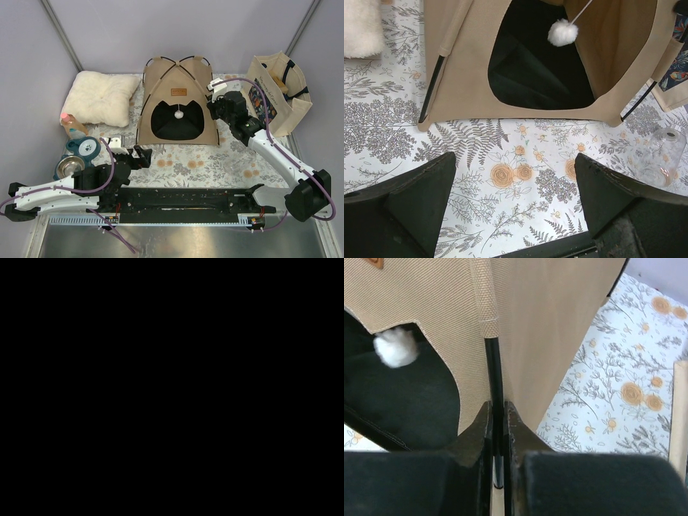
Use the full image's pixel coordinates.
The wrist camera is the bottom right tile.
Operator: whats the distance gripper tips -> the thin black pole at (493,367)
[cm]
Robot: 3.5 centimeters.
